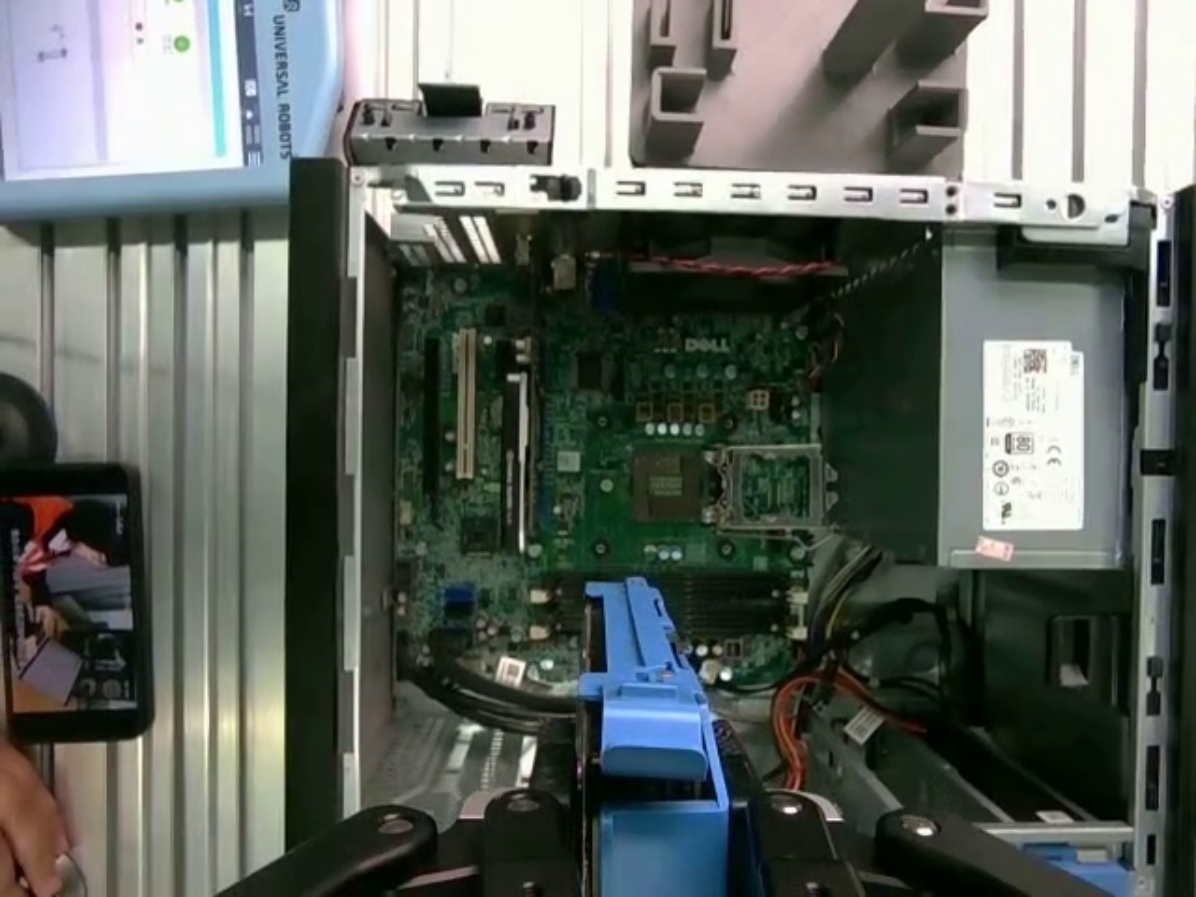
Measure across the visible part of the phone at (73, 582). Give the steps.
Real span ≈ 16.4 cm
Opposite edges: (69, 466), (80, 740)
Span in the image = √((80 − 69)² + (740 − 466)²) = 274 px
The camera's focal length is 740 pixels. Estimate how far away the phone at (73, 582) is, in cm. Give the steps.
Depth = focal length × real span / span in the image = 740 × 16.4 / 274 = 44.3 cm
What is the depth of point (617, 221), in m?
0.29
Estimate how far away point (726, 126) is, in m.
0.45
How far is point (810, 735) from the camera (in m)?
0.42
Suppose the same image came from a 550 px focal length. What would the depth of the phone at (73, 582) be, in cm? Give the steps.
Depth = focal length × real span / span in the image = 550 × 16.4 / 274 = 32.9 cm
